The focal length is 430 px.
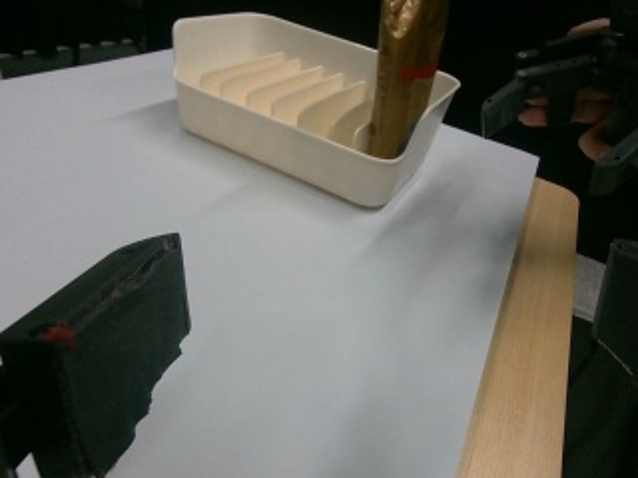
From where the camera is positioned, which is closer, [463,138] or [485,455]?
[485,455]

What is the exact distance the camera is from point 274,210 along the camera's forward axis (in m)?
0.34

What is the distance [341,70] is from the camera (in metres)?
0.44

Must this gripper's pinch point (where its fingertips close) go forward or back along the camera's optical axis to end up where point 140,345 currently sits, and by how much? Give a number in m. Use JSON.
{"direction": "back", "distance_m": 0.036}

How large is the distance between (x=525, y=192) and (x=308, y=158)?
243 mm

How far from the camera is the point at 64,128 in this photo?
0.39m

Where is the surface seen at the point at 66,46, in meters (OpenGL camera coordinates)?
(-1.250, 0.959, -2.241)

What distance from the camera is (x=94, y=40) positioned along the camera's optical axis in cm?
233.2

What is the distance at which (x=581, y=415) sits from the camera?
27.7 centimetres

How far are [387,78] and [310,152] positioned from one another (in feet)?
0.27

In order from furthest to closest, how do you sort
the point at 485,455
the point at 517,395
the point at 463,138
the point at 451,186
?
the point at 463,138 → the point at 451,186 → the point at 517,395 → the point at 485,455

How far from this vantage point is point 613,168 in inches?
8.58

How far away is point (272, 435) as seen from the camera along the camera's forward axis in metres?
0.20

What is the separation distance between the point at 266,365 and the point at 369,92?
0.30m

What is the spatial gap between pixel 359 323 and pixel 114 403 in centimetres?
19.9

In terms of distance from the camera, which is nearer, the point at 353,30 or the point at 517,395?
the point at 517,395

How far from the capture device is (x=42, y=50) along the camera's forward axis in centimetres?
217.3

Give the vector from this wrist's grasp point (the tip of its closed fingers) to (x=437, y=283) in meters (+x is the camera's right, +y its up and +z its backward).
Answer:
(0.066, -0.024, -0.187)

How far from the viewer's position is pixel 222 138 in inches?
15.50

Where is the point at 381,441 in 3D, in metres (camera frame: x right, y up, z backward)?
(0.030, -0.096, -0.202)

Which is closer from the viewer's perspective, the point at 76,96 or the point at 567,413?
the point at 567,413

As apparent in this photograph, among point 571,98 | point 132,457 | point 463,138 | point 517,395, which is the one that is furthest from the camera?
point 463,138

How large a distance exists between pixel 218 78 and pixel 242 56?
0.09 metres

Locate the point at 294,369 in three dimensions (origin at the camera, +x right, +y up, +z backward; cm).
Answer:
(-1.3, -6.8, -22.8)

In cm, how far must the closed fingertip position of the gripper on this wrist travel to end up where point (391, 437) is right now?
12.9

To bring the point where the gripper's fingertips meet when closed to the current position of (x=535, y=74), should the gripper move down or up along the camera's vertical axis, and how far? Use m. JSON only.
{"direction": "up", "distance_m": 0.117}
